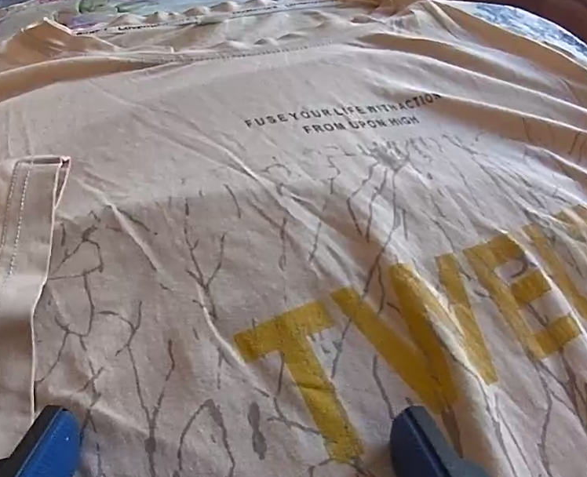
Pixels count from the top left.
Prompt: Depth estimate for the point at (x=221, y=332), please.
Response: 5.2 inches

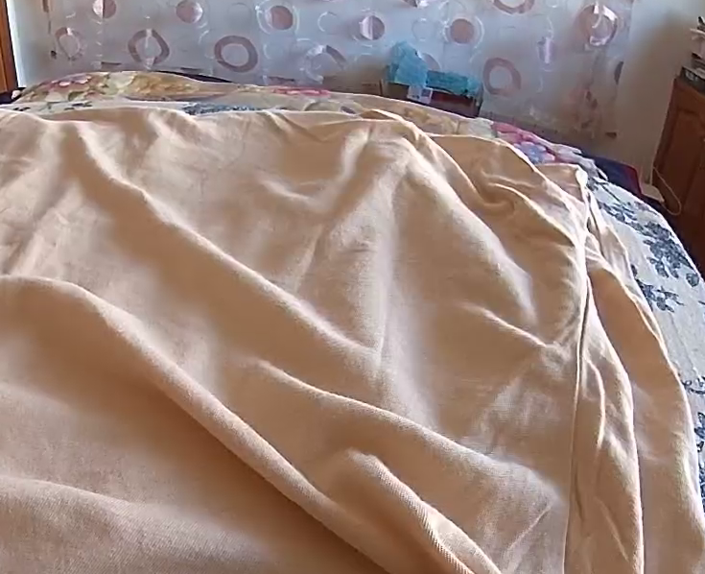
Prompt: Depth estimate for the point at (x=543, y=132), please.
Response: 80.0 inches

